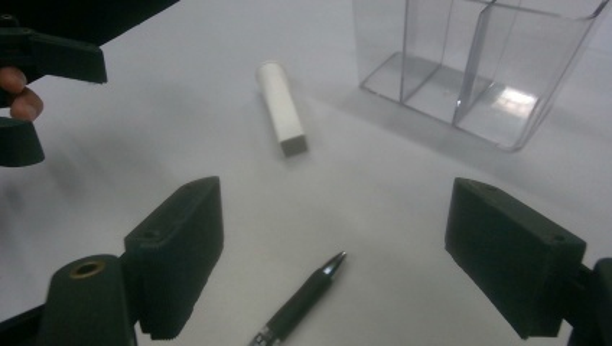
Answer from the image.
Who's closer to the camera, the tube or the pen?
The pen
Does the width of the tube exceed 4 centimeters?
No
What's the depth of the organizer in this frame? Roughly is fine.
17 centimeters
